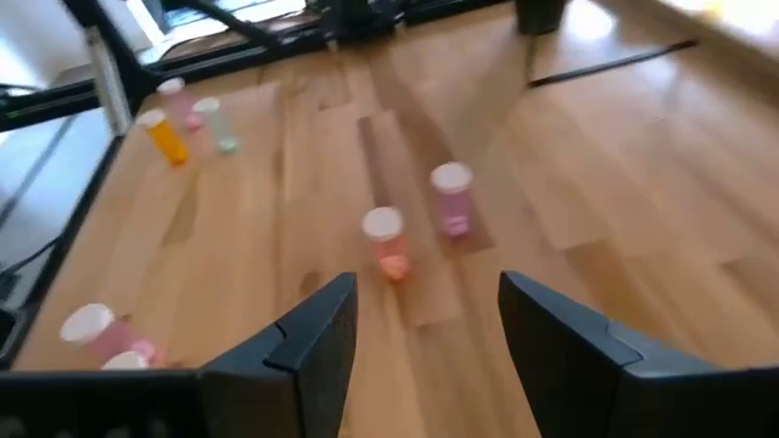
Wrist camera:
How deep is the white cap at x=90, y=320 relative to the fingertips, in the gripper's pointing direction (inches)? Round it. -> 5 inches.
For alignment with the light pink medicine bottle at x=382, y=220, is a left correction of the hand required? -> Yes.
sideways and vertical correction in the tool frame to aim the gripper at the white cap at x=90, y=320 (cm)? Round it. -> 21 centimeters to the left / 10 centimeters down.
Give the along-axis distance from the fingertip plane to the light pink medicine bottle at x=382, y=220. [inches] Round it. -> 6 inches.
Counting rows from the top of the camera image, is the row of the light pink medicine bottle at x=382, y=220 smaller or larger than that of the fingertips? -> Smaller.
